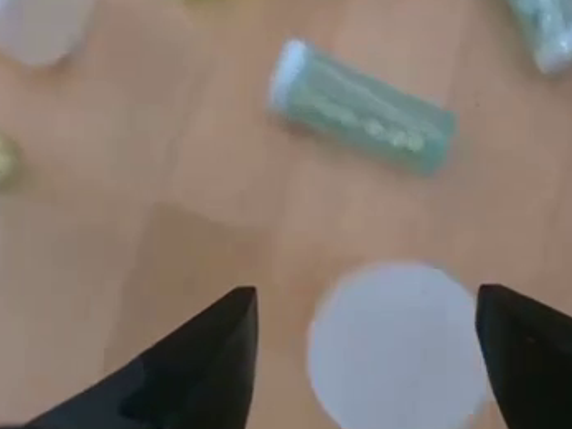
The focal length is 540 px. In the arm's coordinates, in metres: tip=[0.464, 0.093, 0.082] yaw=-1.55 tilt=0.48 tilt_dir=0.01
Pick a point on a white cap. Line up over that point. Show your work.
White cap: pixel (393, 357)
Where the gripper would land: (355, 308)
Error right in the image: about 0.009 m
Error up in the image: about -0.011 m
Image right, in the arm's axes = (cos(yaw), sin(yaw)) = (cos(-1.55), sin(-1.55)) = (0.021, -1.000)
Image up, in the arm's axes = (-sin(yaw), cos(yaw)) = (1.000, 0.021)
Move = error right * image right + error up * image up = 0.009 * (0.021, -1.000) + (-0.011) * (1.000, 0.021) = (-0.011, -0.009) m
New position = tip + move = (0.464, 0.093) + (-0.011, -0.009) = (0.453, 0.084) m
Distance to move = sqrt((-0.011)^2 + (-0.009)^2) = 0.014 m
Already lined up (within 0.02 m)? 0.014 < 0.02, so yes
